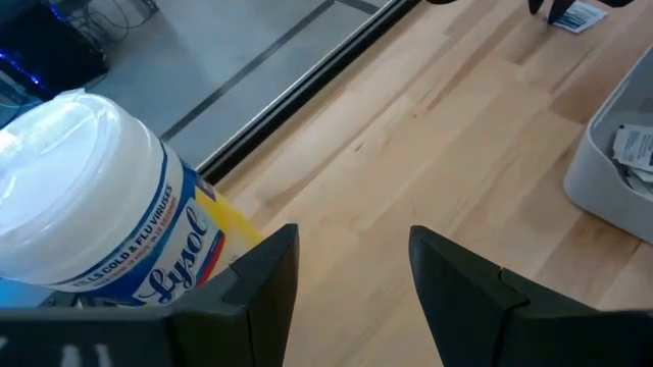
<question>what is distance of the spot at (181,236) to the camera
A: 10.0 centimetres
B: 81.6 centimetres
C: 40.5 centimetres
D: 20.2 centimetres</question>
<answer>D</answer>
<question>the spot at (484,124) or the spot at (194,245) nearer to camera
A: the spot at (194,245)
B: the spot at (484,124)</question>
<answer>A</answer>
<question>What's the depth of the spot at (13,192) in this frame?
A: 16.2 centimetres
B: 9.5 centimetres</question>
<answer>A</answer>
